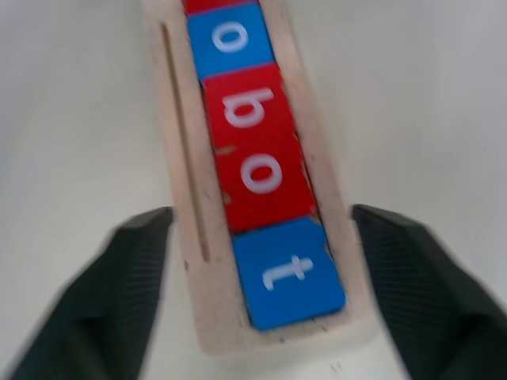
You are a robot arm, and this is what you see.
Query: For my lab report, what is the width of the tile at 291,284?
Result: 3.1 cm
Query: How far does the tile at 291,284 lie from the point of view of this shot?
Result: 10.2 cm
